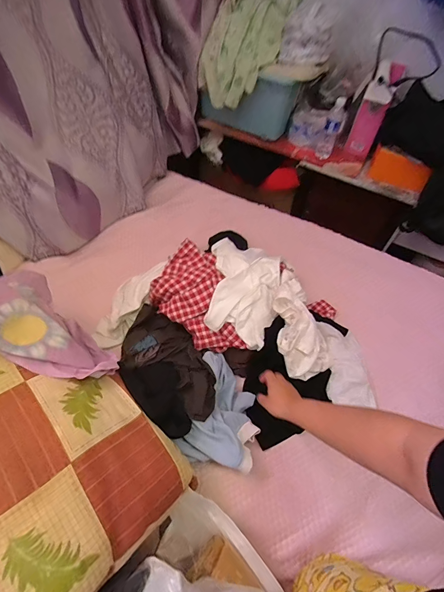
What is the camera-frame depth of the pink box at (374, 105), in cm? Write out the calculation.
Edges: (393, 62), (349, 159)
Physical size across the view ≈ 44.1 cm
Size in pixels = √((393 − 349)² + (159 − 62)²) = 107 px
Focal length ≈ 320 px
Depth = focal length × physical size / size in pixels = 320 × 44.1 / 107 = 131.9 cm
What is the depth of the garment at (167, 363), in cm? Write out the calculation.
Edges: (132, 324), (203, 421)
Physical size across the view ≈ 29.1 cm
Size in pixels = √((203 − 132)² + (421 − 324)²) = 120 px
Depth = focal length × physical size / size in pixels = 320 × 29.1 / 120 = 77.6 cm
